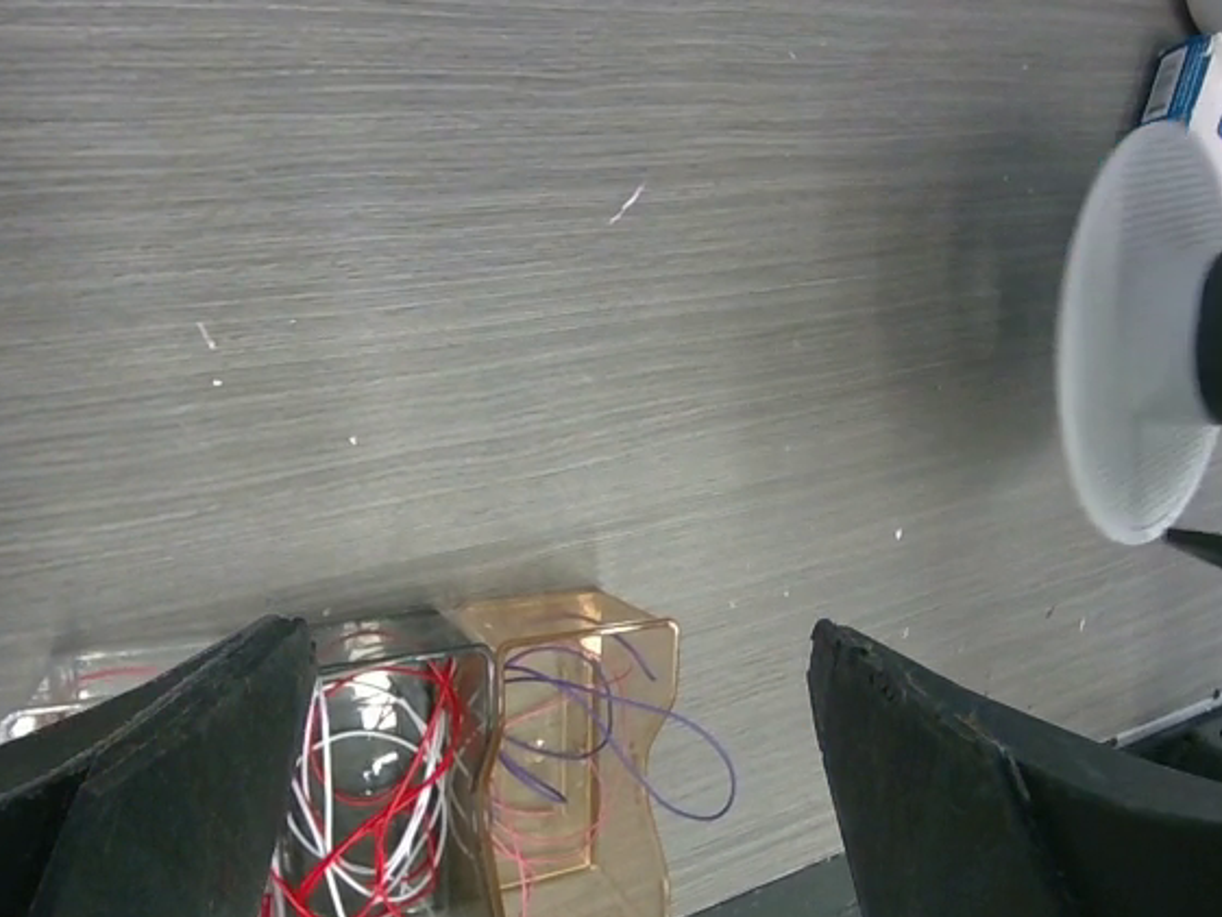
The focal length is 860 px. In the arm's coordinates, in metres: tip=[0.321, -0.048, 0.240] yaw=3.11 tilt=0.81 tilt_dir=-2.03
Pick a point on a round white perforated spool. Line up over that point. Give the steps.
Round white perforated spool: pixel (1138, 434)
Where the gripper would land: (345, 491)
Gap right in the image ≈ 0.316 m
Gap up in the image ≈ 0.024 m
Image right, in the arm's axes = (cos(yaw), sin(yaw)) = (cos(3.11), sin(3.11)) = (-1.000, 0.032)
Image up, in the arm's axes = (-sin(yaw), cos(yaw)) = (-0.032, -1.000)
Move = gap right × image right + gap up × image up = 0.316 × (-1.000, 0.032) + 0.024 × (-0.032, -1.000) = (-0.317, -0.014) m
Goal = tip + move = (0.321, -0.048) + (-0.317, -0.014) = (0.004, -0.062) m
Distance to move = √((-0.317)² + (-0.014)²) = 0.317 m
Lined up before the move (within 0.02 m)? 0.317 ≥ 0.02, so no
